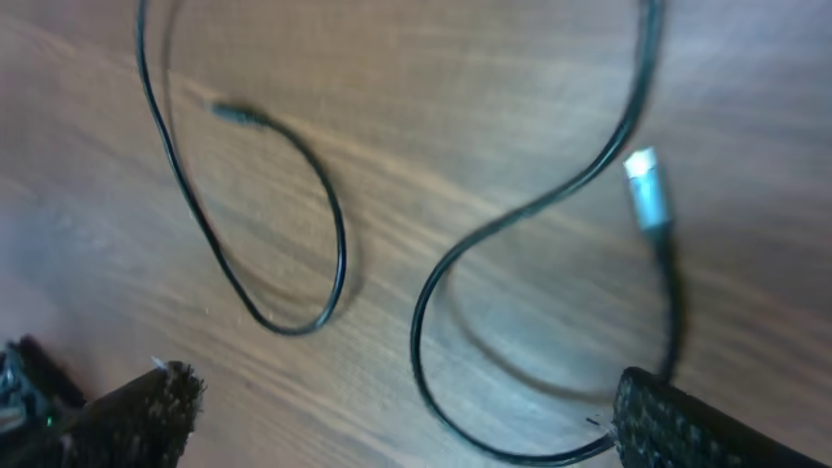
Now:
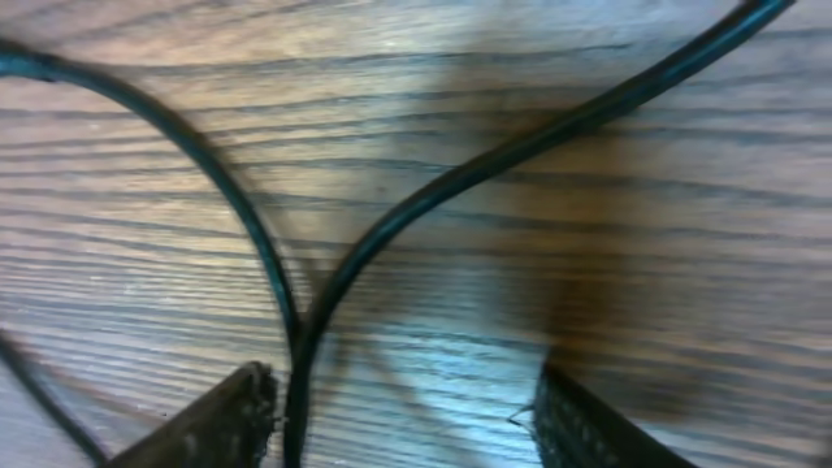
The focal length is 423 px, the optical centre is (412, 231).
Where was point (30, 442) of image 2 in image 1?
[184, 261]
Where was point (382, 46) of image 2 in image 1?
[388, 170]
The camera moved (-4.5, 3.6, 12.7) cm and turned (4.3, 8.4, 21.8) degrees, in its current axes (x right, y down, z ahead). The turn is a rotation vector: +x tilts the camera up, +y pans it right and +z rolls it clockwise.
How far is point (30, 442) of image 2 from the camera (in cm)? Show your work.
Match in image 1: (184, 261)
Lens distortion: small
With the camera's turn undone = (184, 261) rotated by (-4.3, -8.4, -21.8) degrees = (131, 402)
Disparity in x = 131 − 30 = 101 px
Pixels from centre = 131 − 412 = -281 px
Depth = (focal length × move right − pixels from centre × move ahead) / disparity = (423 × (-4.5) − (-281) × 12.7) / 101 = (-1903.5 − (-3568.7)) / 101 = 1665.2 / 101 = 16.5 cm
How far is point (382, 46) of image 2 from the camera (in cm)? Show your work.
Match in image 1: (388, 170)
Lens distortion: small
With the camera's turn undone = (388, 170) rotated by (-4.3, -8.4, -21.8) degrees = (311, 226)
Disparity in y = 226 − 46 = 180 px
Pixels from centre = 226 − 231 = -5 px
Depth = (focal length × move down − pixels from centre × move ahead) / disparity = (423 × 3.6 − (-5) × 12.7) / 180 = (1522.8 − (-63.5)) / 180 = 1586.3 / 180 = 8.8 cm
